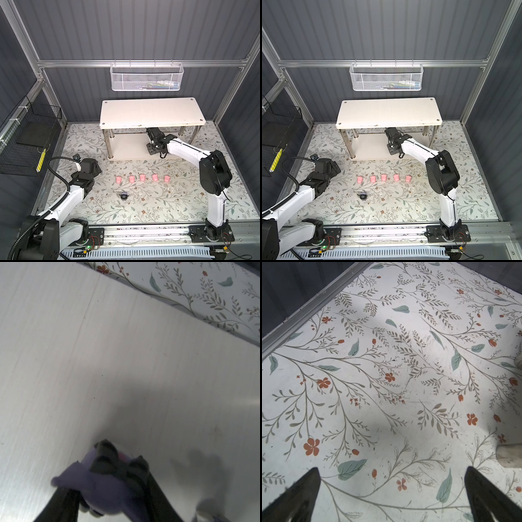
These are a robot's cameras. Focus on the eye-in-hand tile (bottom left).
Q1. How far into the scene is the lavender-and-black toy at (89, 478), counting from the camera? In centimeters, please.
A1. Its depth is about 7.2 cm.

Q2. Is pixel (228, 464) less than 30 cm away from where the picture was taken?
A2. yes

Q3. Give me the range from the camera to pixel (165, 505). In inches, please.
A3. 2.6 in from the camera.

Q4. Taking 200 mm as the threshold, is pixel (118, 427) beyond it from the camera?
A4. no

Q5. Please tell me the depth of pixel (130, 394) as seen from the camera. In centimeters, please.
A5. Roughly 12.0 cm from the viewpoint.

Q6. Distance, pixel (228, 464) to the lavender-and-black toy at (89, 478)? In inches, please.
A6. 5.0 in or so.

